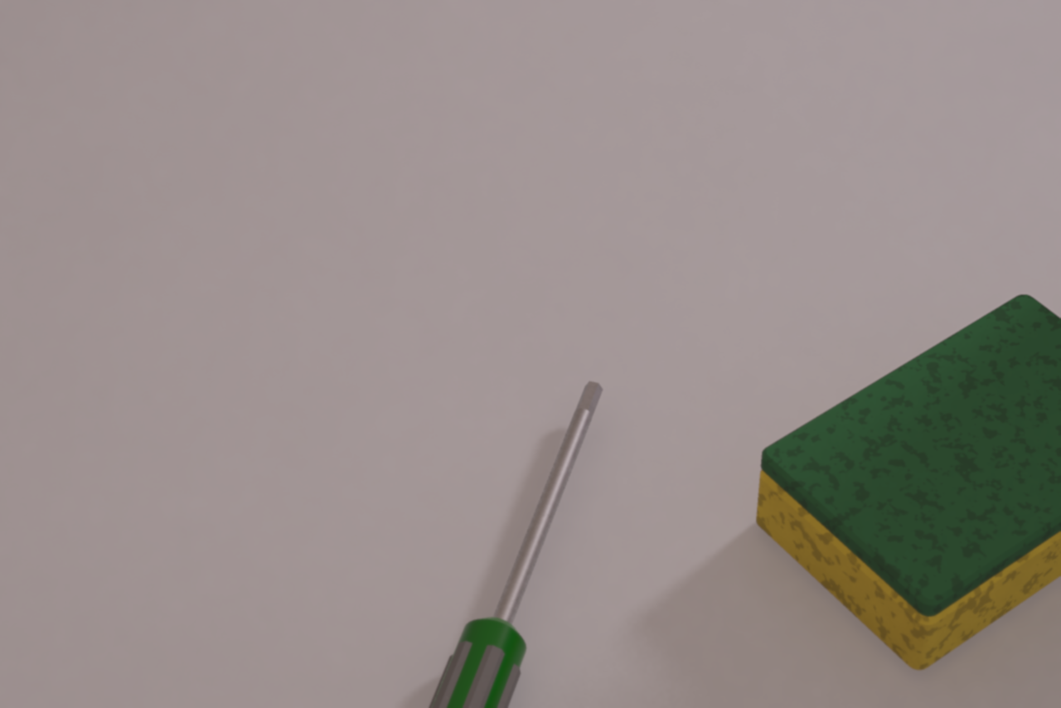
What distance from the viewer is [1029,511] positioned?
0.471m

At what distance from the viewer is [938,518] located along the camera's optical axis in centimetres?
47.0

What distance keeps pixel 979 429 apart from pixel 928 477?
0.020m

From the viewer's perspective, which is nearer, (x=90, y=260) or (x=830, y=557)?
(x=830, y=557)

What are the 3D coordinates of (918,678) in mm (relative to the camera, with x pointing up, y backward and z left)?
(-73, -472, -87)

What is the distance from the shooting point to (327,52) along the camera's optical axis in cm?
63.7

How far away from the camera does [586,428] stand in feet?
1.691

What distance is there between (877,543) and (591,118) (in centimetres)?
19.3

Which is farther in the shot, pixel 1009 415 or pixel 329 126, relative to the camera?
pixel 329 126

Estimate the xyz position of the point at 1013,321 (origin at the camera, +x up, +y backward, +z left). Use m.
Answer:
(0.008, -0.513, -0.118)

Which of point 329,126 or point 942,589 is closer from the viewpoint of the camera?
point 942,589

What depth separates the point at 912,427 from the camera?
19.26 inches

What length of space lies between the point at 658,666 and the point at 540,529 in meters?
0.043

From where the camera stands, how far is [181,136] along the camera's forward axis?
0.611 meters

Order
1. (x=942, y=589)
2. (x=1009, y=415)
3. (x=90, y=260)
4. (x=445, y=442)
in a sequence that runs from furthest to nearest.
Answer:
1. (x=90, y=260)
2. (x=445, y=442)
3. (x=1009, y=415)
4. (x=942, y=589)

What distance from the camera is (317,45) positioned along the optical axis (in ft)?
2.097

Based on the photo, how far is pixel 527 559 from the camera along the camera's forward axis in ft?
1.593

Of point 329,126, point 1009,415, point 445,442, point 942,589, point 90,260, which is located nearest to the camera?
point 942,589

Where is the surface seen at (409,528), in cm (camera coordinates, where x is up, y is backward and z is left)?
(-4.2, -50.6, 2.9)

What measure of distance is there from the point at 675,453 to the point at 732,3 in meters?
0.187

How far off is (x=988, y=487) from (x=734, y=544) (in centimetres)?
6.2

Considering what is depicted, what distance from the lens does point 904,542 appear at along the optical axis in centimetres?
46.5

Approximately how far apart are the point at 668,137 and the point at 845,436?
147mm
